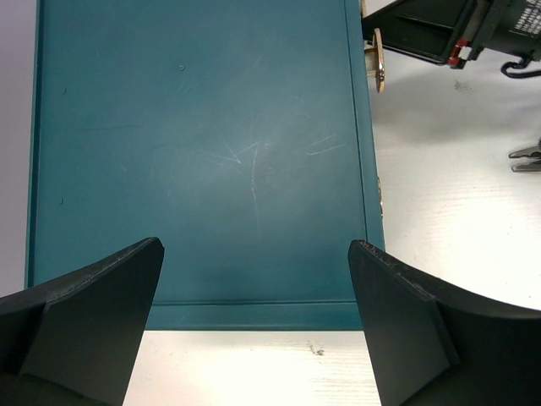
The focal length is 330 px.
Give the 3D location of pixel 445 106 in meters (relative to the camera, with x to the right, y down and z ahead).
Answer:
(0.212, -0.121, 0.389)

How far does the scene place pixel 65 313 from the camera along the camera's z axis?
0.259 ft

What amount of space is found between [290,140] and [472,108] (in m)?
0.307

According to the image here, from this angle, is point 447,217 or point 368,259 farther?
point 447,217

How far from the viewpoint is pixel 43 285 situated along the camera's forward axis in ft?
0.296

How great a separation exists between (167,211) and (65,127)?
104 mm

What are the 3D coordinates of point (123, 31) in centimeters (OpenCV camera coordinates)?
(-10.0, -12.3, 22.8)

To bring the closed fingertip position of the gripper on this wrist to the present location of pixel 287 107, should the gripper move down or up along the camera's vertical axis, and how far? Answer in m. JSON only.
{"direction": "up", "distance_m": 0.075}

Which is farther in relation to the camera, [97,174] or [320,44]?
[97,174]

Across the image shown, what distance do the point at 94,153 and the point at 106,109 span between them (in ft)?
0.102

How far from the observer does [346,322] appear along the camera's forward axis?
16.8 cm

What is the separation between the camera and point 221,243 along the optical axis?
7.50 inches

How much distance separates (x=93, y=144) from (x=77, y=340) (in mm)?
173

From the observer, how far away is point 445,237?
372 mm

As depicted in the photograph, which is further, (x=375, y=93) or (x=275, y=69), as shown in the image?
(x=375, y=93)

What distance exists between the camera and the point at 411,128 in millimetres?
395

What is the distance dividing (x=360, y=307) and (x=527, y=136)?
0.363 m

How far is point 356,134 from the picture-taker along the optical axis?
7.07 inches

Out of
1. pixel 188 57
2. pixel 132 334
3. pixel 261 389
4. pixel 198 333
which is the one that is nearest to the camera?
pixel 132 334

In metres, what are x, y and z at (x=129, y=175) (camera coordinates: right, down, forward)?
(-0.089, -0.021, 0.212)

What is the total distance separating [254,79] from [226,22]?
45 mm

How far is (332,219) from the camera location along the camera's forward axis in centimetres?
17.7

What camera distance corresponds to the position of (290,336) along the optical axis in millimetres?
401

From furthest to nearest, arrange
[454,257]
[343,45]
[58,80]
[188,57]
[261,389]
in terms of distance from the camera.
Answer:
[261,389]
[454,257]
[58,80]
[188,57]
[343,45]

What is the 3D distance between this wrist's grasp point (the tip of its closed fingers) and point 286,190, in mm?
48

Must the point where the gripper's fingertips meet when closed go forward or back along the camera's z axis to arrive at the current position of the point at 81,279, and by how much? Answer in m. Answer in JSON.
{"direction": "back", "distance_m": 0.056}

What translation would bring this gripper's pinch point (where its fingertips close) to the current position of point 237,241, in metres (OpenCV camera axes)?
(-0.011, 0.002, 0.039)
